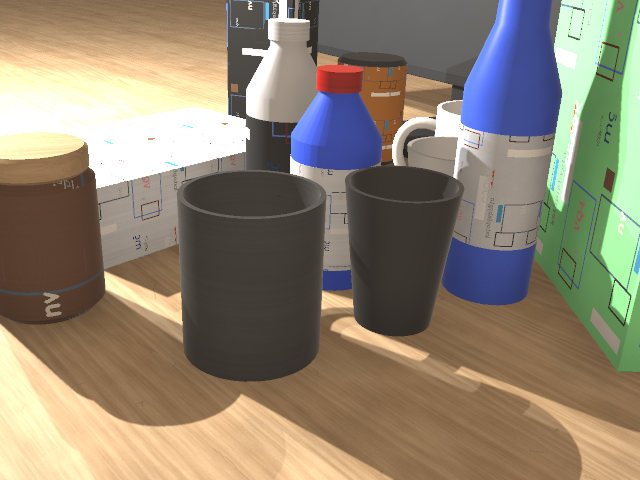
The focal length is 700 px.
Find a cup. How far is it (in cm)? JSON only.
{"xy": [399, 244], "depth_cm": 39.1}
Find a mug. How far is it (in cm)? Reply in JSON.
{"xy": [251, 272], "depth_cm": 34.8}
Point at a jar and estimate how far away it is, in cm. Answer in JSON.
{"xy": [48, 229], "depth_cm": 39.3}
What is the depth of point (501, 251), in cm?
44.9
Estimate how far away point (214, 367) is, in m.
0.374
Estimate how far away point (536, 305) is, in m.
0.467
